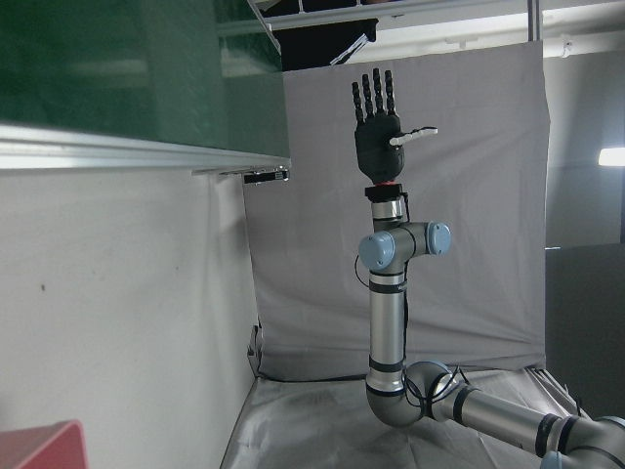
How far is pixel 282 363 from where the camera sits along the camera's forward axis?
1491mm

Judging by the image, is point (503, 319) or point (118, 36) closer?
point (118, 36)

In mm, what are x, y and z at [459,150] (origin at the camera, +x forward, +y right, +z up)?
(1376, 445, 254)

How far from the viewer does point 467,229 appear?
1.411 meters

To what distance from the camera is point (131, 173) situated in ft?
2.334

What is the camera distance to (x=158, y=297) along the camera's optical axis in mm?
776

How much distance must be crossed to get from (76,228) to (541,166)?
1.280m

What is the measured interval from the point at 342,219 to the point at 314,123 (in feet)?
1.008

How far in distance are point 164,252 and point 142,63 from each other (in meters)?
0.527

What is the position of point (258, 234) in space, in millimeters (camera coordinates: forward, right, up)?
(1461, -180, 0)

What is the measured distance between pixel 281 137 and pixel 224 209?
0.977 ft

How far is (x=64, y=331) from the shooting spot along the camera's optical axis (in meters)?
0.522

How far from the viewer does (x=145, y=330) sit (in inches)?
28.13

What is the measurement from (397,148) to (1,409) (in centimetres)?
84.9

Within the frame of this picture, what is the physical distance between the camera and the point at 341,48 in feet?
5.784

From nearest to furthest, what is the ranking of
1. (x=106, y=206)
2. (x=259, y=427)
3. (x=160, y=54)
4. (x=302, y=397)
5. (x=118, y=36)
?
(x=118, y=36) < (x=160, y=54) < (x=106, y=206) < (x=259, y=427) < (x=302, y=397)

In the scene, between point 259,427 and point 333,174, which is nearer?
point 259,427

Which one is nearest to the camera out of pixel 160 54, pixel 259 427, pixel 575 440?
pixel 160 54

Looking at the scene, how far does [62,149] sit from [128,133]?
0.078 meters

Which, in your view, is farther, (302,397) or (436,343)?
(436,343)

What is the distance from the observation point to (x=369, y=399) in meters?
1.034

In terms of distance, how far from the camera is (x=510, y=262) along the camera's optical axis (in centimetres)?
141.6

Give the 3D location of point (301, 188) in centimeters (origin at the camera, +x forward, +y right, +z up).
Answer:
(141.8, -4.0, 14.5)
